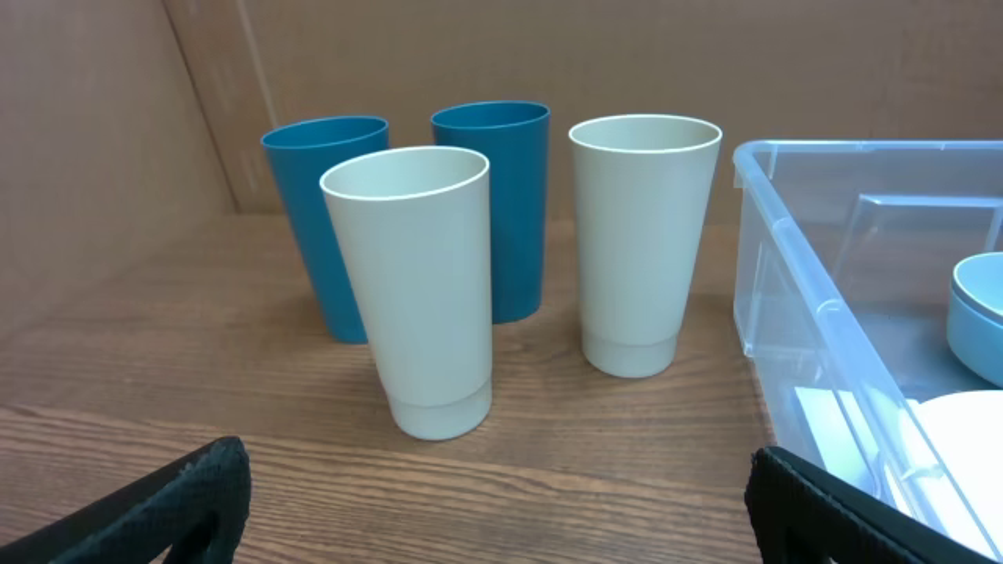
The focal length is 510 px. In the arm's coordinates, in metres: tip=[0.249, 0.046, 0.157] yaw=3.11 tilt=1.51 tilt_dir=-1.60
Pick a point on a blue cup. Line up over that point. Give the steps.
Blue cup: at (499, 141)
Spot straight below the gripper: below the image
Gap right in the image ≈ -0.005 m
Gap up in the image ≈ 0.286 m
Image right, in the arm's axes = (cos(yaw), sin(yaw)) = (cos(3.11), sin(3.11)) = (-1.000, 0.032)
Image up, in the arm's axes = (-sin(yaw), cos(yaw)) = (-0.032, -1.000)
Move = gap right × image right + gap up × image up = -0.005 × (-1.000, 0.032) + 0.286 × (-0.032, -1.000) = (-0.004, -0.286) m
Target = tip + move = (0.249, 0.046) + (-0.004, -0.286) = (0.245, -0.240) m
Distance to move = √((-0.004)² + (-0.286)²) = 0.286 m
Lined up already (within 0.02 m)? 0.286 ≥ 0.02, so no
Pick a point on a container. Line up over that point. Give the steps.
Container: at (869, 212)
Spot straight below the gripper: below the image
Gap right in the image ≈ 0.268 m
Gap up in the image ≈ 0.289 m
Image right, in the arm's axes = (cos(yaw), sin(yaw)) = (cos(3.11), sin(3.11)) = (-1.000, 0.032)
Image up, in the arm's axes = (-sin(yaw), cos(yaw)) = (-0.032, -1.000)
Move = gap right × image right + gap up × image up = 0.268 × (-1.000, 0.032) + 0.289 × (-0.032, -1.000) = (-0.277, -0.280) m
Target = tip + move = (0.249, 0.046) + (-0.277, -0.280) = (-0.028, -0.234) m
Distance to move = √((-0.277)² + (-0.280)²) = 0.394 m
Lined up already (within 0.02 m)? 0.394 ≥ 0.02, so no
